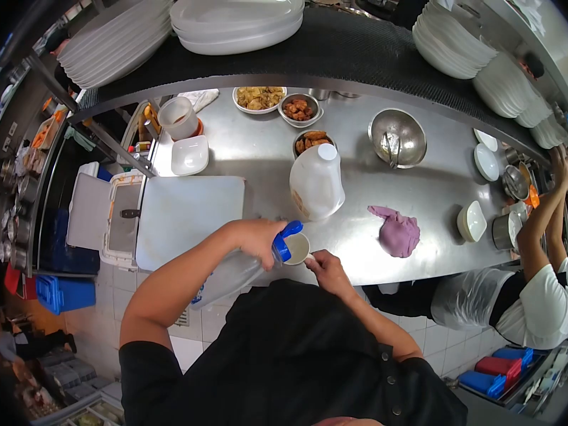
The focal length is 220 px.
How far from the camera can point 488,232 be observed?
75.4cm

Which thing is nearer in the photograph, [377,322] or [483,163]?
[377,322]

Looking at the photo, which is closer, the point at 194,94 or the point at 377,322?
the point at 377,322

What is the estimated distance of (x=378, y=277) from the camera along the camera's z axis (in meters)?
0.69

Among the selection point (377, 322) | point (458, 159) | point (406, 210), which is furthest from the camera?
point (458, 159)

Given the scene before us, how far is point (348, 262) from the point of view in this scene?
71.3 centimetres

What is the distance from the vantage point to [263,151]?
806mm

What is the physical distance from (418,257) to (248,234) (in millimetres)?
698

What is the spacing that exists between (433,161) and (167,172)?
114.9 cm

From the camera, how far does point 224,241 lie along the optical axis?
365 mm

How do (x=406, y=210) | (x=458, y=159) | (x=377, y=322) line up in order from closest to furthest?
(x=377, y=322)
(x=406, y=210)
(x=458, y=159)

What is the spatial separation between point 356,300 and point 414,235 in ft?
1.33

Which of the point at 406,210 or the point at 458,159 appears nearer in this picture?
the point at 406,210

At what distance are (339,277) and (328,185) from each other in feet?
0.71

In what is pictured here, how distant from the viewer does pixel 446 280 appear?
2.392ft

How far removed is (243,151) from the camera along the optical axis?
0.82 metres

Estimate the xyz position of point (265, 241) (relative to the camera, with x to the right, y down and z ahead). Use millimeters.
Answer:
(-35, 51, 398)

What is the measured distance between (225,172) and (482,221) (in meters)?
1.12

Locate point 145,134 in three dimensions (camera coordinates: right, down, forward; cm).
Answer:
(-86.3, -48.4, 109.2)

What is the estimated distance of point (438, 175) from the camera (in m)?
0.80

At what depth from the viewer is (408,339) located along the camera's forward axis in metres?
0.38

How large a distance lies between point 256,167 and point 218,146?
0.691 feet

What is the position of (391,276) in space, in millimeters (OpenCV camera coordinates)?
(389, 230, 701)
